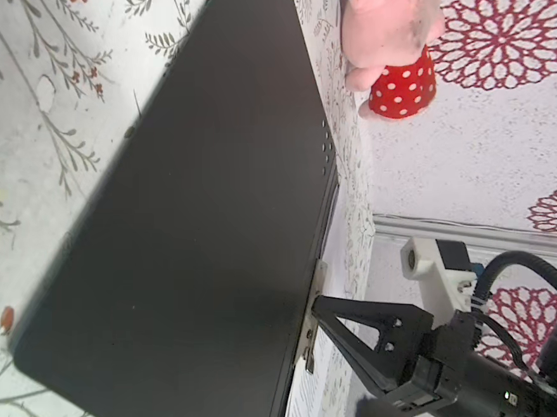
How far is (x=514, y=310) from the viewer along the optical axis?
94.6cm

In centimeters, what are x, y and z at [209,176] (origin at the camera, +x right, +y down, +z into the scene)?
(-4.2, -1.8, 24.9)

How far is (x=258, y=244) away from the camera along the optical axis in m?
0.336

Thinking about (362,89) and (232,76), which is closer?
(232,76)

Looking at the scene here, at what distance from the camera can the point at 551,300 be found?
3.100ft

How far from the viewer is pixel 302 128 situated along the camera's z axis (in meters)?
0.408

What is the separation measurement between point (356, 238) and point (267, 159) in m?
0.464

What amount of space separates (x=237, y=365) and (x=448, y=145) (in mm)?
602

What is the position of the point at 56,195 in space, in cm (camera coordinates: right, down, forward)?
(-8.1, -0.4, 14.2)

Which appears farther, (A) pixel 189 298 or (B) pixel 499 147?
(B) pixel 499 147

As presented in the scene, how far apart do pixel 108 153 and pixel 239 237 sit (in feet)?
0.475

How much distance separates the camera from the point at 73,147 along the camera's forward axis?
148 mm

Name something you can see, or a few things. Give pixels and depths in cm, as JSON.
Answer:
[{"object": "folder", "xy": [198, 231], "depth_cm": 24.3}]

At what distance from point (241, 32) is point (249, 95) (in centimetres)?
4.0

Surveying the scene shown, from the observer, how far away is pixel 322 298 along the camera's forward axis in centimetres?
40.3

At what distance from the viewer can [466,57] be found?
0.643m

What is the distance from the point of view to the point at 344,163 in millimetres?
636

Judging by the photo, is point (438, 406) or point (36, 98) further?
point (438, 406)
